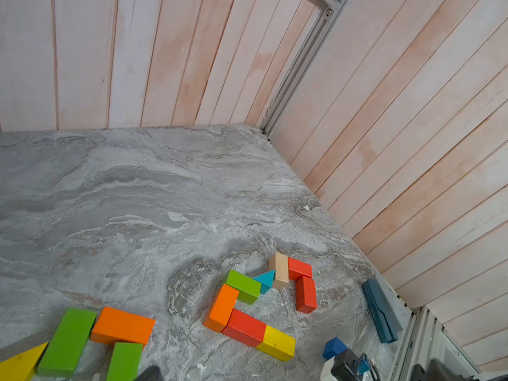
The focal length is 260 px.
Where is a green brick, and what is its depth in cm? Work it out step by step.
Position in the image: (244, 283)
Endpoints: (225, 279), (259, 296)
Apparent size = √((259 - 225)² + (296 - 279)²) = 38 px
Physical size ≈ 6.1 cm
Depth = focal length × physical size / apparent size = 260 × 6.1 / 38 = 41.7 cm
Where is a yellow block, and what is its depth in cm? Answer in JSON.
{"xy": [6, 377], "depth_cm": 24.2}
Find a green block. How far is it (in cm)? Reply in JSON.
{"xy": [58, 362], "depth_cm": 26.5}
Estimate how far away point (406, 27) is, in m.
0.619
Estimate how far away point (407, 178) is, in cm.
71.5
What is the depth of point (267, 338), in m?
0.407
